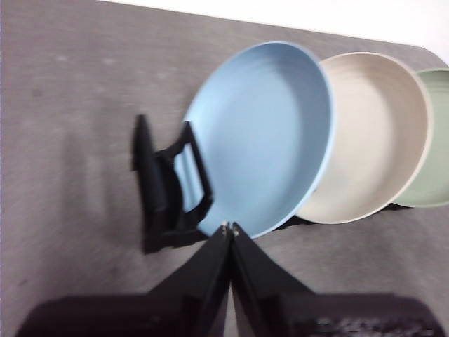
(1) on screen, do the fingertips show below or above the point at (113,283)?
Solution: above
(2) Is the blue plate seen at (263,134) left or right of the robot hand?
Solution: right
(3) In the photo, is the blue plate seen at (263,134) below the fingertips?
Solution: no
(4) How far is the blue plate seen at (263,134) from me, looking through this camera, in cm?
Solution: about 33.0 cm
